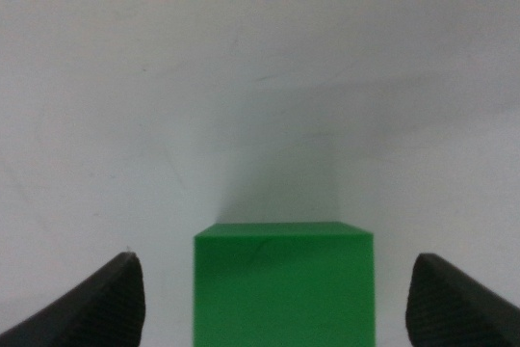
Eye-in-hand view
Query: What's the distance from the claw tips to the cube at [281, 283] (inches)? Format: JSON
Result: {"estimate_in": 0.2}
